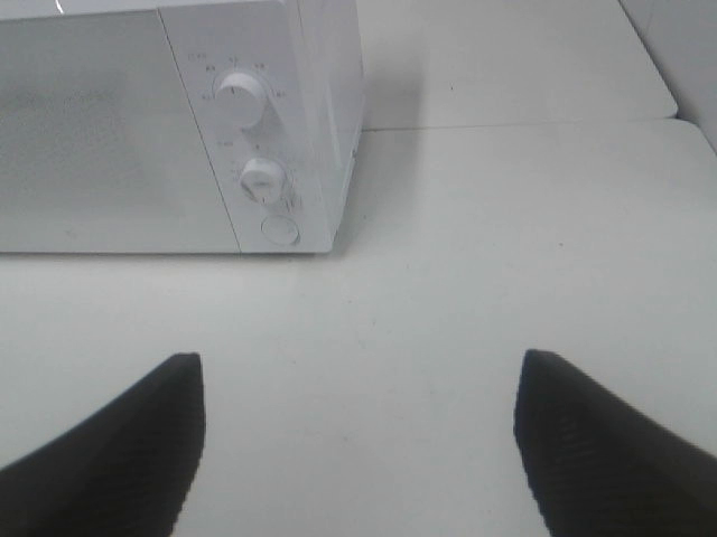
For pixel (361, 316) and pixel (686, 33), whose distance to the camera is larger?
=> pixel (686, 33)
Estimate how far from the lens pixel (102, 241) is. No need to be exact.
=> approximately 0.57 meters
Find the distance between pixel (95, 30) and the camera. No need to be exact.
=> approximately 0.41 meters
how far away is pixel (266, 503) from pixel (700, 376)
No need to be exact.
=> approximately 0.33 meters
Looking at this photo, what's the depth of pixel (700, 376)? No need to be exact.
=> approximately 0.43 meters
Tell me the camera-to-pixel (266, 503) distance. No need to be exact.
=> approximately 0.39 meters
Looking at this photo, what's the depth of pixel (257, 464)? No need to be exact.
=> approximately 0.41 meters
